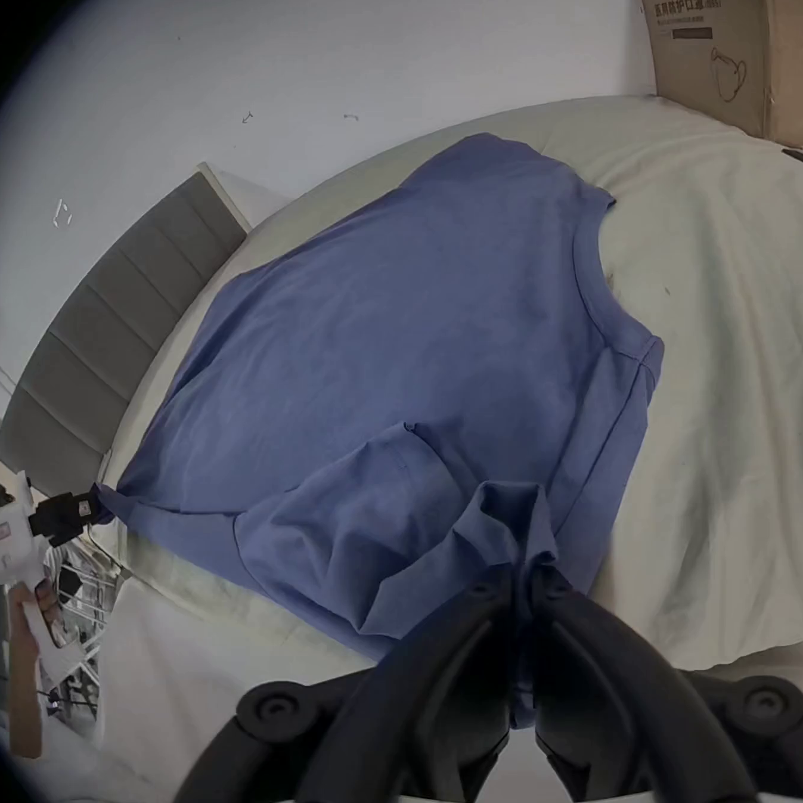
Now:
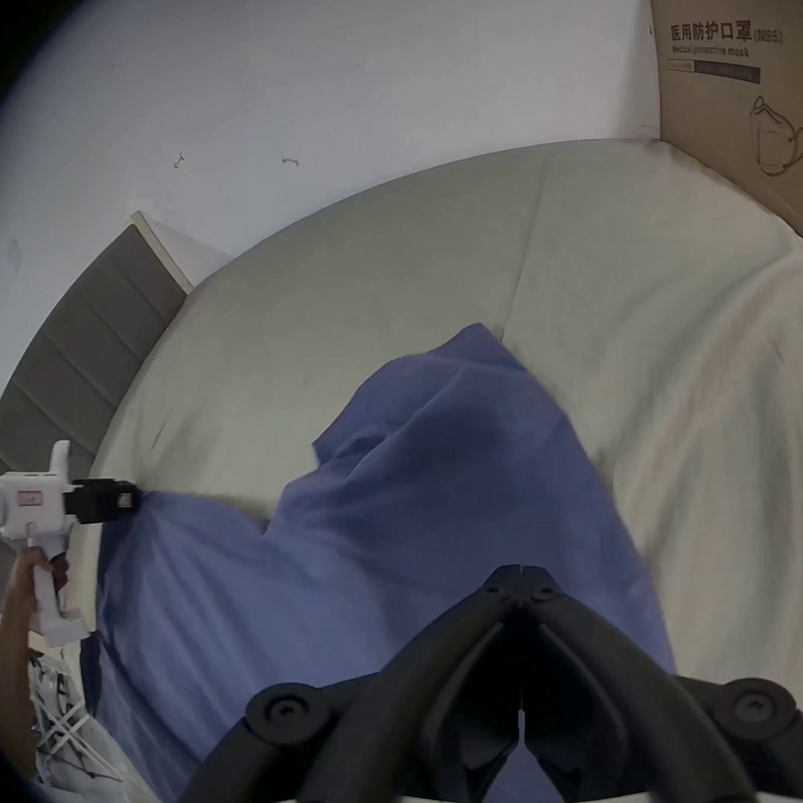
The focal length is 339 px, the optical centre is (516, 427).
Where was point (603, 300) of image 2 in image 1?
[593, 148]
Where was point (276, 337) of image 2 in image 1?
[368, 199]
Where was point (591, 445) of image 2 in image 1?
[584, 179]
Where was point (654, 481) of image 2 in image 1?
[618, 184]
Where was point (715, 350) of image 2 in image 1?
[658, 157]
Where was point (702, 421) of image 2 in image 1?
[647, 172]
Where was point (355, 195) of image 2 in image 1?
[406, 142]
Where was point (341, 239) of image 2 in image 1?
[407, 158]
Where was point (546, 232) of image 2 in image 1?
[559, 133]
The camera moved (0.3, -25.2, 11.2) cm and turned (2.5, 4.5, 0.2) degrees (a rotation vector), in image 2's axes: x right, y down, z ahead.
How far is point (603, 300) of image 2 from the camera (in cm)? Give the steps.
Match in image 1: (593, 148)
Lens distortion: too large to triangulate
Depth ≈ 25.4 cm
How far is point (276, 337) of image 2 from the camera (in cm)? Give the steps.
Match in image 1: (368, 199)
Lens distortion: too large to triangulate
Depth ≈ 33.0 cm
